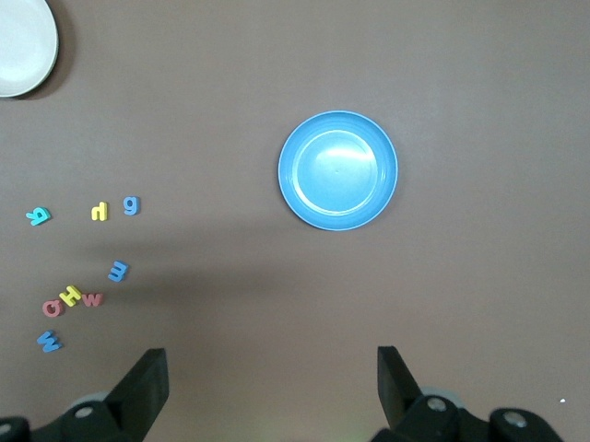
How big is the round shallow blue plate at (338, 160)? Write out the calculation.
True span ≈ 19.9 cm
Edges: (337, 110), (337, 230)
Span in the image = 230 - 110 = 120 px
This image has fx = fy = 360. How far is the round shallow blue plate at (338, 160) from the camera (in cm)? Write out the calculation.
Distance = focal length * true span / span in the image = 360 * 19.9 / 120 = 59.7 cm
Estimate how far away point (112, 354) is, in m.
0.68
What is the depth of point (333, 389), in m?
0.67
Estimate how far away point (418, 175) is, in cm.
60.9
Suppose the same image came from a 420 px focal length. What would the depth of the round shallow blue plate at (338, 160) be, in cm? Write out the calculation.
Distance = focal length * true span / span in the image = 420 * 19.9 / 120 = 69.7 cm
